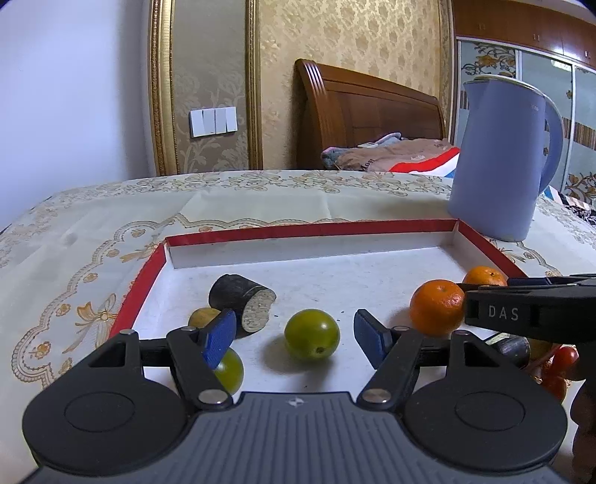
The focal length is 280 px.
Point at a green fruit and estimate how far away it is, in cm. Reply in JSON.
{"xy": [311, 333], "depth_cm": 15.7}
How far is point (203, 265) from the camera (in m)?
0.257
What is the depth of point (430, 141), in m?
1.609
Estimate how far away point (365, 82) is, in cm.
130.4
